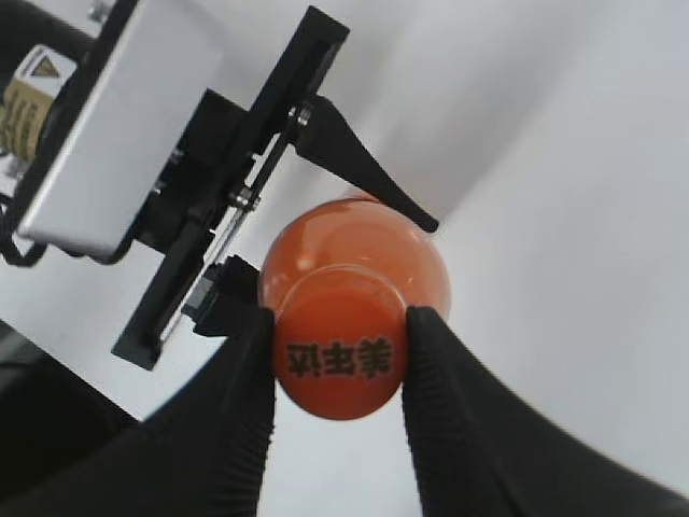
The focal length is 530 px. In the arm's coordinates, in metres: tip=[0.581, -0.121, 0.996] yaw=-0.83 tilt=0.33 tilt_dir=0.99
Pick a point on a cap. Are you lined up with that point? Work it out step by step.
Cap: at (338, 361)
Where the gripper would land: (341, 349)
Gap right in the picture ≈ 0.000 m
Gap up in the picture ≈ 0.001 m
Picture right, in the arm's axes = (cos(yaw), sin(yaw)) = (cos(-0.83), sin(-0.83)) = (0.675, -0.738)
Picture up, in the arm's axes = (-sin(yaw), cos(yaw)) = (0.738, 0.675)
Move = gap right × picture right + gap up × picture up = 0.000 × (0.675, -0.738) + 0.001 × (0.738, 0.675) = (0.001, 0.001) m
Target = tip + move = (0.581, -0.121) + (0.001, 0.001) = (0.582, -0.120) m
Length of the move = √(0.001² + 0.001²) = 0.001 m
Lined up (within 0.02 m)? 0.001 < 0.02, so yes
